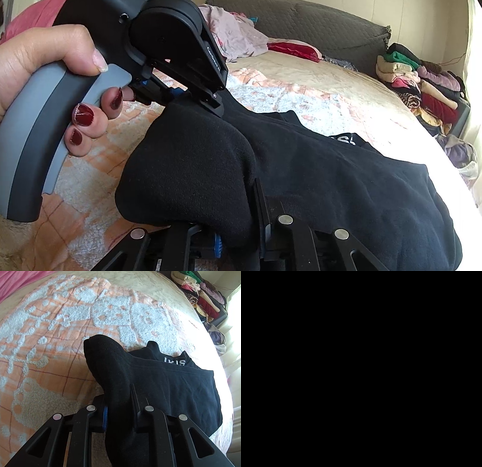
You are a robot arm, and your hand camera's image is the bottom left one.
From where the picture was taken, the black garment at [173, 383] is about 19.3 cm away.
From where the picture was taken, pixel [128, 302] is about 30.1 cm away.
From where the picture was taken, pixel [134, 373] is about 15.8 cm away.
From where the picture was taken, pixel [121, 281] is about 39.2 cm away.
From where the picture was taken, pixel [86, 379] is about 16.3 cm away.
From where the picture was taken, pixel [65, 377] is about 15.0 cm away.
